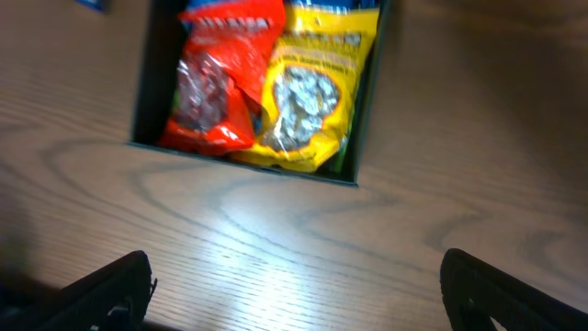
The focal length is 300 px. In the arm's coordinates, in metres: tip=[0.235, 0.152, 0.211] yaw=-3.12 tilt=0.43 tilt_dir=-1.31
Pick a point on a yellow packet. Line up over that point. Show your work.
Yellow packet: pixel (323, 45)
Spot straight below the gripper: (314, 194)
Offset right in the image ≈ 0.009 m
Offset up in the image ≈ 0.134 m
Image right, in the arm's axes = (cos(yaw), sin(yaw)) = (cos(-3.12), sin(-3.12)) = (-1.000, -0.022)
Image up, in the arm's axes = (-sin(yaw), cos(yaw)) = (0.022, -1.000)
Move = offset right × image right + offset up × image up = 0.009 × (-1.000, -0.022) + 0.134 × (0.022, -1.000) = (-0.006, -0.134) m
Target = tip + move = (0.235, 0.152) + (-0.006, -0.134) = (0.229, 0.018) m
Length of the move = √((-0.006)² + (-0.134)²) = 0.134 m
Lined up to begin with (within 0.02 m)? 0.134 ≥ 0.02, so no
